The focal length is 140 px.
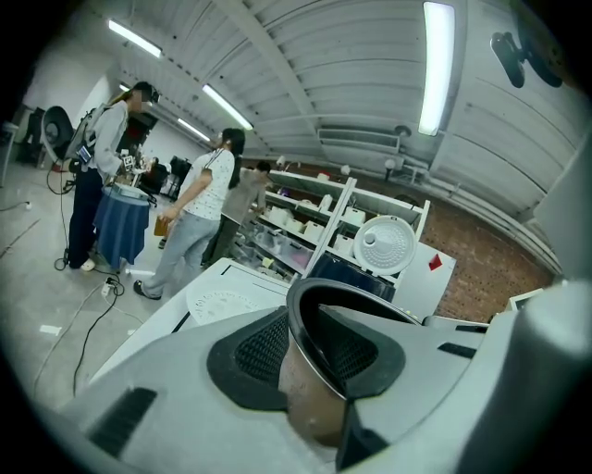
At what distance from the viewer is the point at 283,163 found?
248.2 cm

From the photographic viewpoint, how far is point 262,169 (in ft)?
5.640

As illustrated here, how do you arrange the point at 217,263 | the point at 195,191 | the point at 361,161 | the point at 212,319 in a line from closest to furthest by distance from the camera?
the point at 212,319 → the point at 217,263 → the point at 195,191 → the point at 361,161

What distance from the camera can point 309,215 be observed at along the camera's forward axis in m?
2.506

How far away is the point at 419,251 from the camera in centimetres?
125.2

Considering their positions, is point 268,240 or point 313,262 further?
point 268,240

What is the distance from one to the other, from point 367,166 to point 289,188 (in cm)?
156.2

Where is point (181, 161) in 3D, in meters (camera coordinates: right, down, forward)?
(-4.532, -2.875, 3.961)

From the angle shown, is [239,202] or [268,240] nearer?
[239,202]

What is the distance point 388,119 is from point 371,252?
1668mm

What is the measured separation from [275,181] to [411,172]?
101.57 inches

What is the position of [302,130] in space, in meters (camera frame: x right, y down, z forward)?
(0.014, -2.083, 2.328)

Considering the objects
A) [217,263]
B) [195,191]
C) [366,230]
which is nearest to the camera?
[217,263]

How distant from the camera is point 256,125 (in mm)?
2646

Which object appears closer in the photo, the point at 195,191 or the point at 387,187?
the point at 195,191

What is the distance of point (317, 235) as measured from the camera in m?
1.843

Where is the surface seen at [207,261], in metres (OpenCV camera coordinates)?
(-1.260, 0.328, 1.666)

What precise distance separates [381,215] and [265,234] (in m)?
1.807

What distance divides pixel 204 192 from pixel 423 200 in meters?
2.763

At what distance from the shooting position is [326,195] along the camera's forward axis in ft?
6.250

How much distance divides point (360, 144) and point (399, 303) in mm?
2157

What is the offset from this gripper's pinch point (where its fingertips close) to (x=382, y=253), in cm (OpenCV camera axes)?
(33.6, 1.4, 43.3)

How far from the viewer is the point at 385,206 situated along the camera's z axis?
1661mm

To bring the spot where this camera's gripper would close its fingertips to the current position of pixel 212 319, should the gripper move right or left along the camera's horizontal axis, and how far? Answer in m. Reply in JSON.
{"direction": "left", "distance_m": 0.191}

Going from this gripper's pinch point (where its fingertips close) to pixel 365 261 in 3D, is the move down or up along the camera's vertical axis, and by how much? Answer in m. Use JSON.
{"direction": "down", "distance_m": 0.053}

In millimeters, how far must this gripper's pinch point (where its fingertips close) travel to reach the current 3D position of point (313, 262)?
1656

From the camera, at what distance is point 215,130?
3344 millimetres
